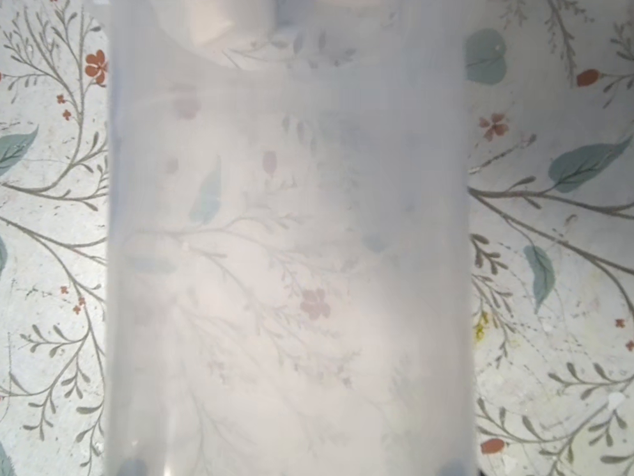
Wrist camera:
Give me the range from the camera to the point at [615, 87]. Approximately 0.174 meters
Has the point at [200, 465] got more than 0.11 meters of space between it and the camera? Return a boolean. False
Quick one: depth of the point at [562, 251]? Approximately 0.186 meters
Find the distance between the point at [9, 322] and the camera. Approximately 0.206 meters
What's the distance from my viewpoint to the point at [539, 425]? Approximately 0.200 meters
